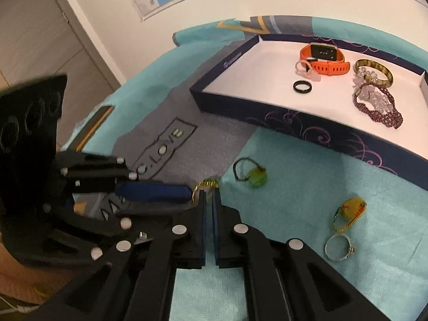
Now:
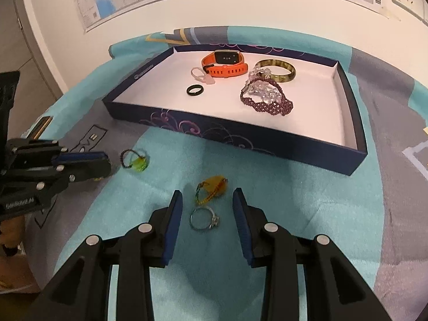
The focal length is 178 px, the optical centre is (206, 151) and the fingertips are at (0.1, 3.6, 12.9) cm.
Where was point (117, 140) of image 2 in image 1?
[216, 141]
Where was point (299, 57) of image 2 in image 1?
[392, 61]
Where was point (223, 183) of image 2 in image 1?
[363, 208]
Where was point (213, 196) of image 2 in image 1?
[352, 223]
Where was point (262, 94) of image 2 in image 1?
[373, 100]
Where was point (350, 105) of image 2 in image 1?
out of view
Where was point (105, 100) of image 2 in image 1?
[193, 89]
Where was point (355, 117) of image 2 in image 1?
out of view
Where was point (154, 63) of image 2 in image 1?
[242, 51]
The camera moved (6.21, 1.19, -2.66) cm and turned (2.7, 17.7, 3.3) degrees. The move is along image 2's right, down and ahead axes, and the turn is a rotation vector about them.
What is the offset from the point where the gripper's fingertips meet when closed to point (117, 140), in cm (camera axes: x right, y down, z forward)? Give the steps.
In image 1: (216, 141)
Lens distortion: too large to triangulate
Depth by eye ≈ 19.3 cm
Right of the camera ≈ -10.6 cm
Down from the camera ≈ -1.2 cm
From the fingertips = (right, down, depth) - fingertips = (-10.6, -1.2, 19.3) - (0.1, 3.6, 12.9) = (-10.7, -4.8, 6.4) cm
Is that point where the fingertips would close? no
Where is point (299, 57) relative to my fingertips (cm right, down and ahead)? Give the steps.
In image 1: (392, 61)
Lens distortion: too large to triangulate
Depth by eye ≈ 21.8 cm
Right of the camera ≈ 14.3 cm
Down from the camera ≈ -14.4 cm
From the fingertips = (right, down, depth) - fingertips = (14.3, -14.4, 21.8) - (0.1, 3.6, 12.9) = (14.2, -18.0, 8.9) cm
Is that point where the fingertips would close? no
